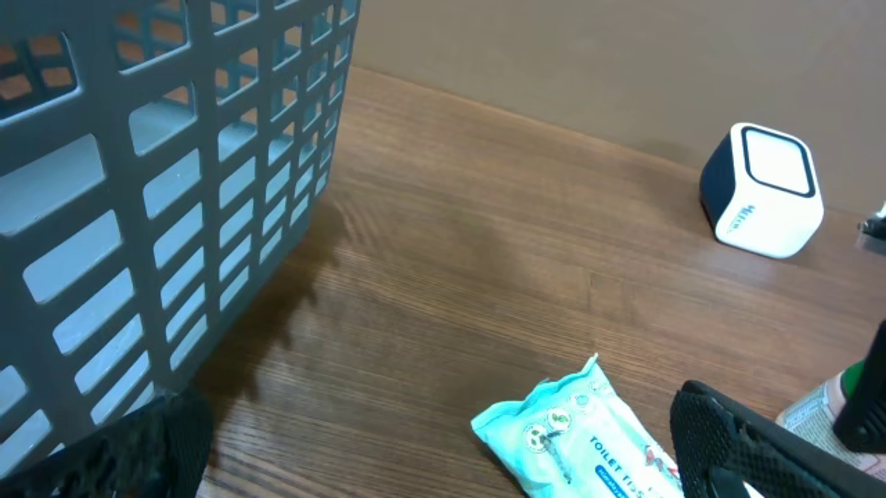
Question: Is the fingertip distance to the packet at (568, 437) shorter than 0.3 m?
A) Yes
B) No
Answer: A

